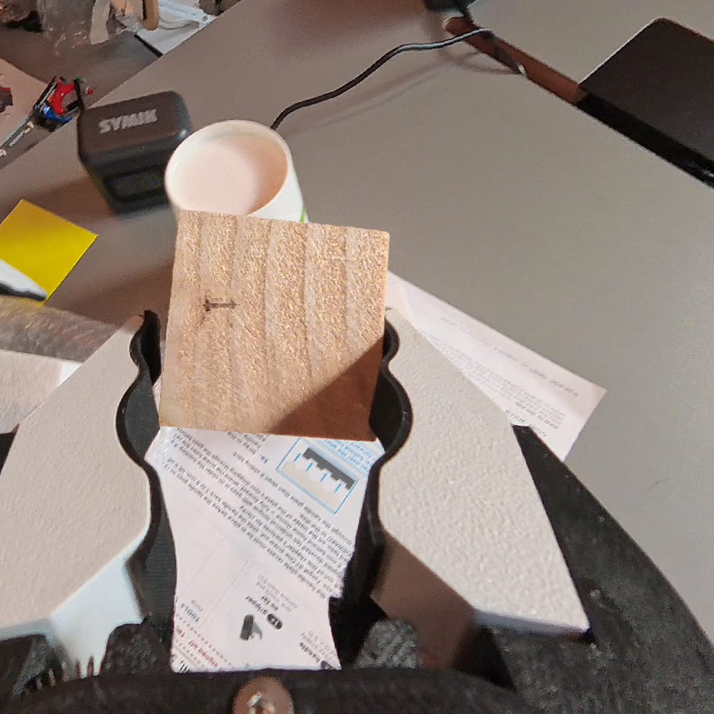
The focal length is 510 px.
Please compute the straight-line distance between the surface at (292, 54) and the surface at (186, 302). 0.391 m
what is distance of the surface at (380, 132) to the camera 0.392 m
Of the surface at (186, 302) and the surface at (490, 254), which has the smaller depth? the surface at (186, 302)
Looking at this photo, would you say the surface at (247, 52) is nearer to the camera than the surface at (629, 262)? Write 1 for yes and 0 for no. 0
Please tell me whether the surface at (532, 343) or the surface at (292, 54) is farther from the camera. the surface at (292, 54)
